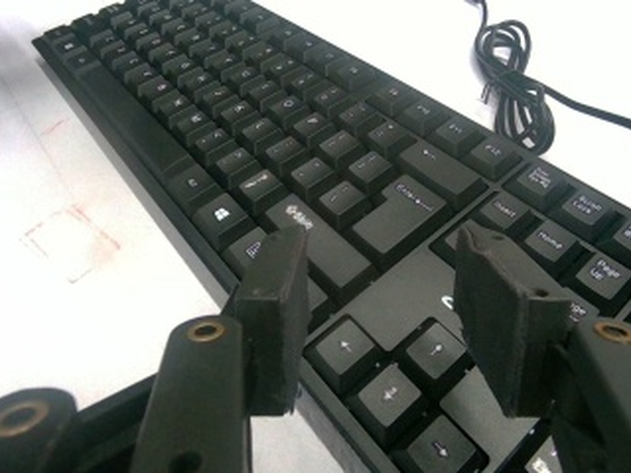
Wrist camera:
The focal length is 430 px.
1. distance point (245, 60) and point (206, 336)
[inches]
Estimated: 8.0 inches.
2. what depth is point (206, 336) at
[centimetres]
About 6.9 centimetres.
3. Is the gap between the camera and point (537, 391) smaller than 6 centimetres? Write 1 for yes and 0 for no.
0
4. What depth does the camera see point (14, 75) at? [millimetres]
290 millimetres.
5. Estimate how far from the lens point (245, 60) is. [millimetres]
It's roughly 237 millimetres from the lens.
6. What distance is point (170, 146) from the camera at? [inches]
About 7.8 inches from the camera.
